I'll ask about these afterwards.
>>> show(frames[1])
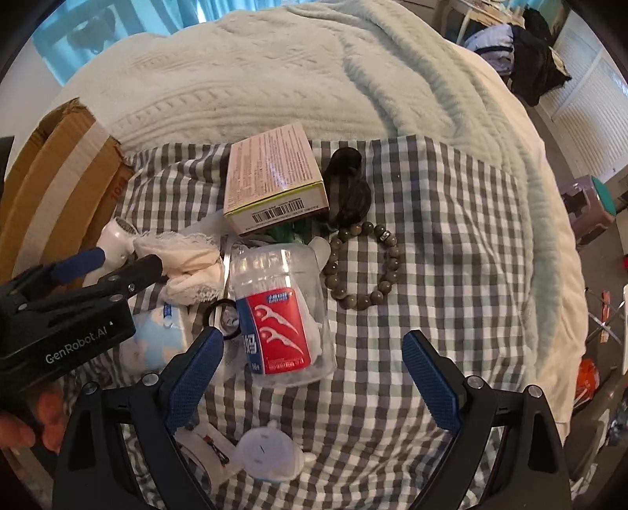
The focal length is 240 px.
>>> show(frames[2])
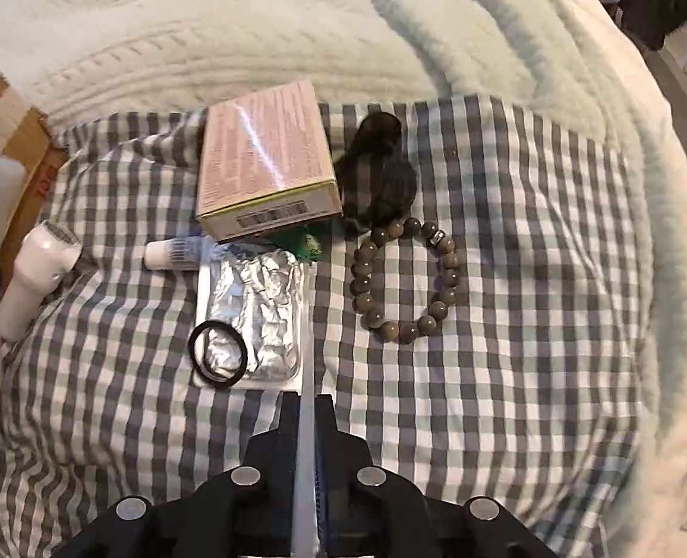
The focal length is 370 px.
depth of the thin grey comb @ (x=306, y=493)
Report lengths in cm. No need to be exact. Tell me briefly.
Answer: I'd estimate 8 cm.
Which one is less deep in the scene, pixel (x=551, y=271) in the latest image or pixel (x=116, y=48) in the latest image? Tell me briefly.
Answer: Closer: pixel (x=551, y=271) in the latest image
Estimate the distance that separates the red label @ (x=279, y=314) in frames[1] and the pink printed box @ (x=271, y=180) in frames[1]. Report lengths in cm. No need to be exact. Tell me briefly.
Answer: Just about 10 cm.
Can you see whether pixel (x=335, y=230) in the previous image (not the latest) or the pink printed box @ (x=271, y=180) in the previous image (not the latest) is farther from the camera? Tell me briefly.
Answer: Pixel (x=335, y=230) in the previous image (not the latest), I'd say.
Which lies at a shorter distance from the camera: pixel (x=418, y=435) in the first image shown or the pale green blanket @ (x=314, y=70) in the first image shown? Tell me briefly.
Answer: Pixel (x=418, y=435) in the first image shown is nearer.
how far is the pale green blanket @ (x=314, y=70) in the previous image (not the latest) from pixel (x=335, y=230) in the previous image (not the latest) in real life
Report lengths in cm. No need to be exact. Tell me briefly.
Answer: Just about 25 cm.
